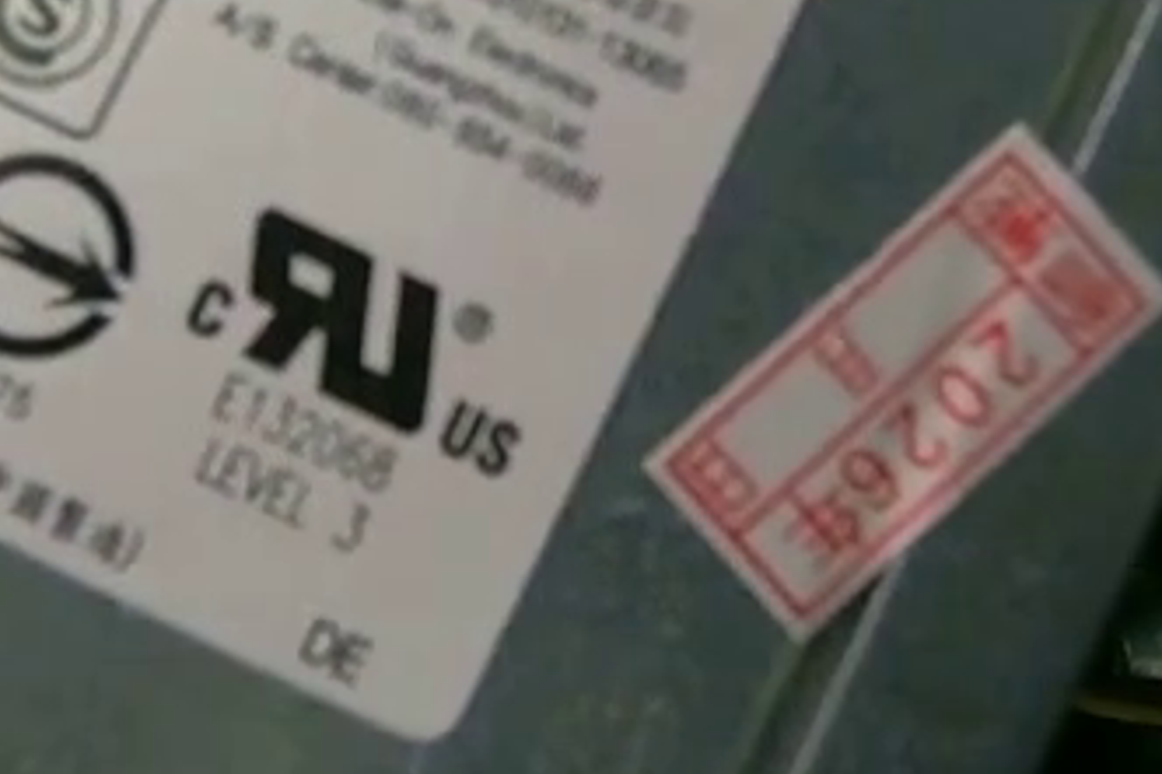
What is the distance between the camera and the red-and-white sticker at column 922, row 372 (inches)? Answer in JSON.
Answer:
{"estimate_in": 1.6}
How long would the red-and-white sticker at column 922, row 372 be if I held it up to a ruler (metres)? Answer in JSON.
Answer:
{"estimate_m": 0.015}
